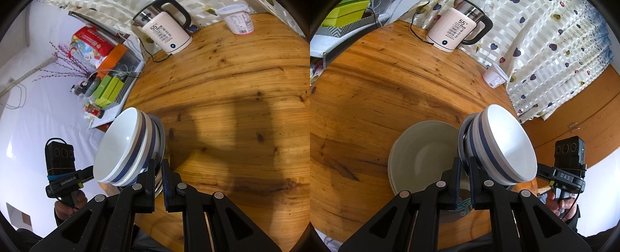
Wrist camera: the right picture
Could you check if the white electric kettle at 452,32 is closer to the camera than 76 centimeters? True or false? true
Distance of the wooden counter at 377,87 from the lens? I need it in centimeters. 17
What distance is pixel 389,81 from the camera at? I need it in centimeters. 19
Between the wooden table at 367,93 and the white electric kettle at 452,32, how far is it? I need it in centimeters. 38
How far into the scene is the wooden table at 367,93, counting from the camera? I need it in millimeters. 148
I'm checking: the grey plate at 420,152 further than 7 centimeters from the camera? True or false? true
